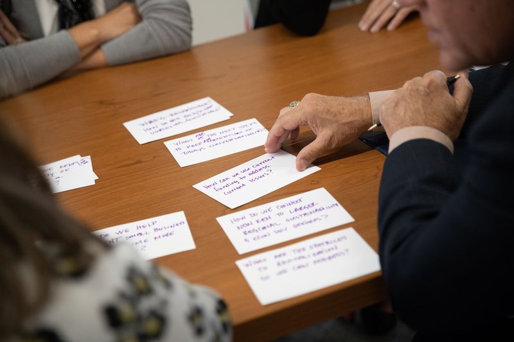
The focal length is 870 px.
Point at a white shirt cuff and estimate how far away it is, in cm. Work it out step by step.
Pixel: (419, 135)
Opposite edges: (392, 136), (450, 139)
Apparent size = √((450 − 392)² + (139 − 136)²) = 58 px
True size ≈ 6.7 cm
Distance = focal length × true size / apparent size = 870 × 6.7 / 58 = 100.5 cm
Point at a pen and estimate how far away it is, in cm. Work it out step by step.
Pixel: (448, 82)
Opposite edges: (367, 130), (460, 75)
Apparent size = √((460 − 367)² + (130 − 75)²) = 108 px
True size ≈ 14.0 cm
Distance = focal length × true size / apparent size = 870 × 14.0 / 108 = 112.8 cm
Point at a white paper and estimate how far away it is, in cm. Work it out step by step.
Pixel: (309, 266)
Opposite edges: (246, 280), (373, 251)
Apparent size = √((373 − 246)² + (280 − 251)²) = 130 px
True size ≈ 14.2 cm
Distance = focal length × true size / apparent size = 870 × 14.2 / 130 = 95.0 cm
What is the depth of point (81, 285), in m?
0.758
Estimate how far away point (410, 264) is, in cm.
88.1
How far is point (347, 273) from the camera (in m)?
0.934
